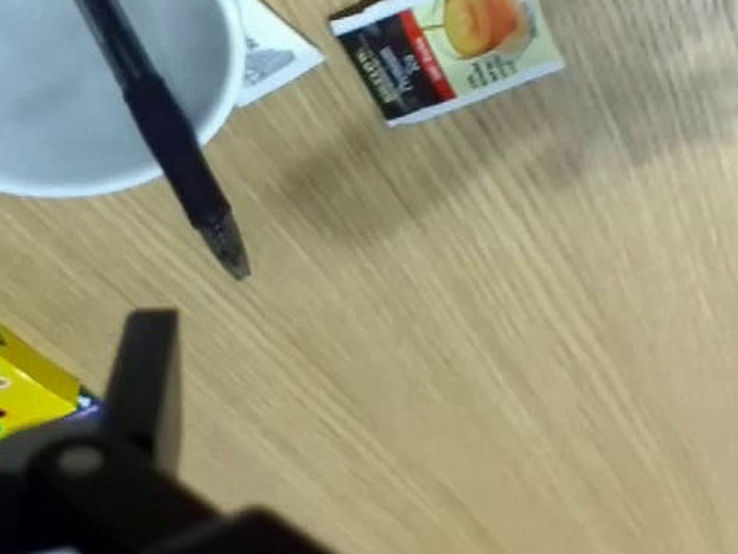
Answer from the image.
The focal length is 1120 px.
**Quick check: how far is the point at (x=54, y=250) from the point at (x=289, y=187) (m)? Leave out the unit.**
0.100

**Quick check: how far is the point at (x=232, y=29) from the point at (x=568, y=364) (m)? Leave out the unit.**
0.339

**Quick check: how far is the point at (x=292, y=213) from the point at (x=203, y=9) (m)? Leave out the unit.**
0.187

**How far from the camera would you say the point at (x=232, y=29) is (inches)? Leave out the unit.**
9.7

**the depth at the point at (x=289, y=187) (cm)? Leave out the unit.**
42.5

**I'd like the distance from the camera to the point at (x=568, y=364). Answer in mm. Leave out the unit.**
547

